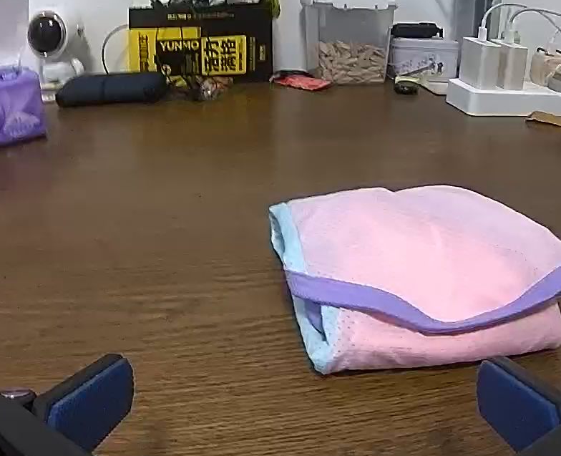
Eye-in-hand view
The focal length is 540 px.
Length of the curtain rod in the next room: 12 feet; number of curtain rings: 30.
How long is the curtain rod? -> 12 feet
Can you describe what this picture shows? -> A folded pink cloth item with light blue edging and a purple strap lies in front of a gripper's two blue-padded fingers, with boxes, chargers and other items further back.
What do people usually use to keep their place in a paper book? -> A bookmark
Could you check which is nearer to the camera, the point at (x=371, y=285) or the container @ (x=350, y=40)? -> point at (x=371, y=285)
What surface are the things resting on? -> They are on a dark brown wooden table.
